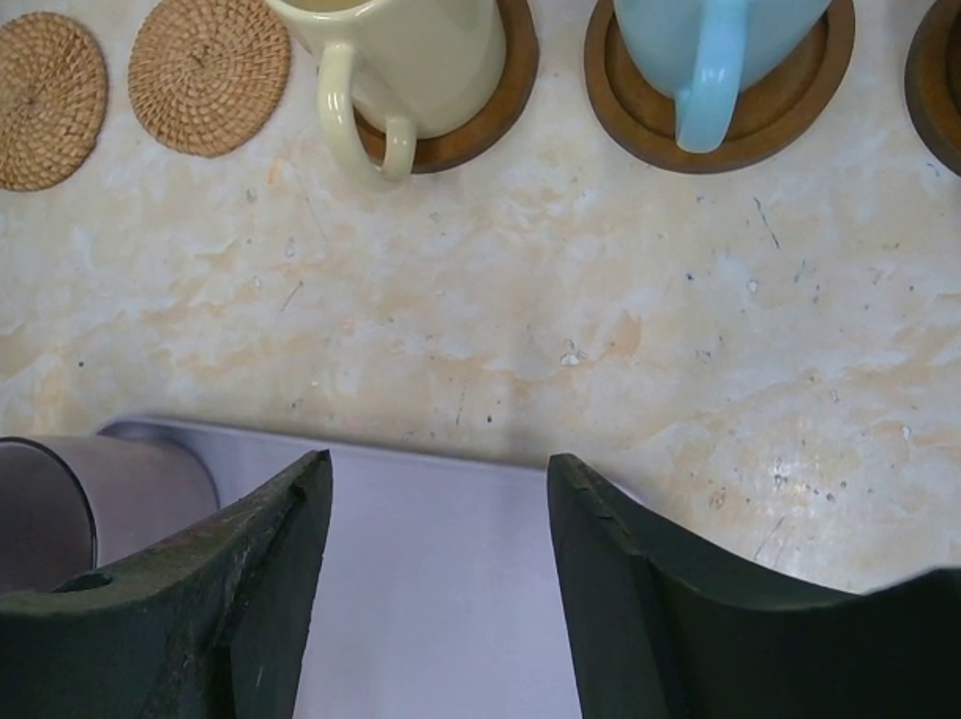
find the forward offset of the light woven coaster at column 212, row 59 from the fingertips along the tool axis
1: 27 centimeters
2: 17 centimeters
1
Could you tell me how far to the left or right the light woven coaster at column 212, row 59 is from the fingers?
1: 13 centimeters right
2: 13 centimeters left
2
